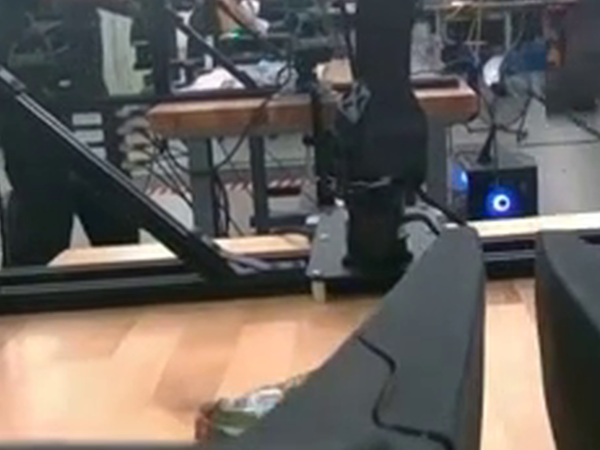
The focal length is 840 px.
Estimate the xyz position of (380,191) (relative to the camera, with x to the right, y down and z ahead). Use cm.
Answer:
(7.5, -3.1, 75.7)

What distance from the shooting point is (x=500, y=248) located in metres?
0.797

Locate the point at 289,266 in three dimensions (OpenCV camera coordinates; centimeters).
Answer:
(-0.5, 3.6, 78.7)

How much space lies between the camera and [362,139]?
72.0 cm

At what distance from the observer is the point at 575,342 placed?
0.087m

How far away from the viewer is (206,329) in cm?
72.6

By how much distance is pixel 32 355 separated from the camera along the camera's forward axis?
71.5 cm

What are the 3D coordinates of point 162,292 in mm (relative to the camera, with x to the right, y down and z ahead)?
(-118, 58, 795)

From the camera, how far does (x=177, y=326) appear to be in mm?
739

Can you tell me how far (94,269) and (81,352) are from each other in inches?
5.80

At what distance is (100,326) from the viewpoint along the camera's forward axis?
0.758 m

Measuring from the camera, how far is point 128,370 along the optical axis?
66.8 cm

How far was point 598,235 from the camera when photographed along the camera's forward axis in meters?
0.796
